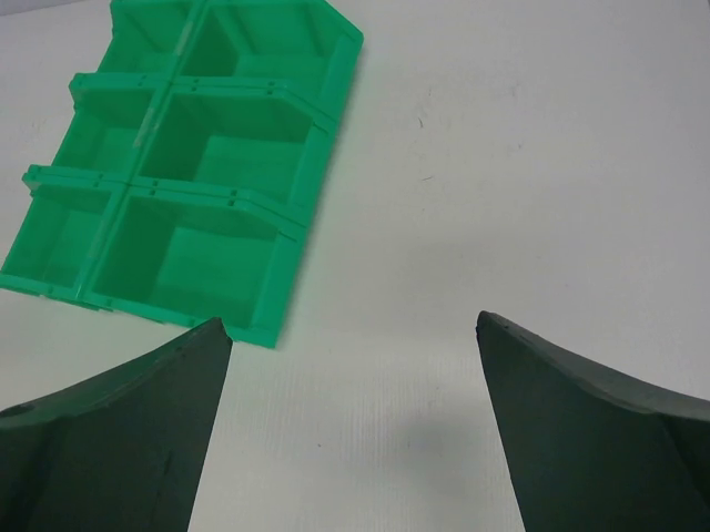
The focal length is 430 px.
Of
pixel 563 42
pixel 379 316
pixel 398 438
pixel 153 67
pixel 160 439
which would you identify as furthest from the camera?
pixel 153 67

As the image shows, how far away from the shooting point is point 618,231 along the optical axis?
1.262 ft

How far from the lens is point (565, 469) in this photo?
8.9cm

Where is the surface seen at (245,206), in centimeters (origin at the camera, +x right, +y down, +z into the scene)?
(-9.9, -5.9, 38.8)

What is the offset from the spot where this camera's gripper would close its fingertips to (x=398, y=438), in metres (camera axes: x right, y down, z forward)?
(0.038, 0.125, 0.221)

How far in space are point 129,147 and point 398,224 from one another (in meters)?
0.36

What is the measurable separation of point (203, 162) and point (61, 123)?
248 mm

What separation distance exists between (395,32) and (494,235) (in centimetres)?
28.3

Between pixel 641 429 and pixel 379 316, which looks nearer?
pixel 641 429

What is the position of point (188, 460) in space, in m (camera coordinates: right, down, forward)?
(-0.044, 0.049, 0.112)

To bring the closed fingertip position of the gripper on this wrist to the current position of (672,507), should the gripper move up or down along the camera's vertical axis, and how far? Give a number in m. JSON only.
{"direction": "down", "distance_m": 0.017}

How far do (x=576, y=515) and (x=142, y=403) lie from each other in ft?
0.30

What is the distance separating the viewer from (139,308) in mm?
379

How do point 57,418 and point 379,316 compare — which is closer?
point 57,418

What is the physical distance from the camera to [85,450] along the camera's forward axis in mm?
71

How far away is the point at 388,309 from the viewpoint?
0.41m

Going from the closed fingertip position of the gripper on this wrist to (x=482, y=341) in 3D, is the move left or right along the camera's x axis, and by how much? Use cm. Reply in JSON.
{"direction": "right", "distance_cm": 4.4}

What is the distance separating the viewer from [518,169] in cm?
42.4

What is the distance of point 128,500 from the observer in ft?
0.27

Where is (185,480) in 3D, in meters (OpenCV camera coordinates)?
(-0.044, 0.054, 0.110)

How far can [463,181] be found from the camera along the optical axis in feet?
1.42

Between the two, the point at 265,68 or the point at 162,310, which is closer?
the point at 162,310

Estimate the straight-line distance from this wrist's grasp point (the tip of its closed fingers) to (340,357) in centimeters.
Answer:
26.2

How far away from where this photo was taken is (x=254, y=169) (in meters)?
0.49

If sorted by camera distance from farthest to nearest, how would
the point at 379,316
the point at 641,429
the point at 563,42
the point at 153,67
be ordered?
the point at 153,67, the point at 563,42, the point at 379,316, the point at 641,429

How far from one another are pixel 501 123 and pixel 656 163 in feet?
0.48

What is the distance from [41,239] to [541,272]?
0.55m
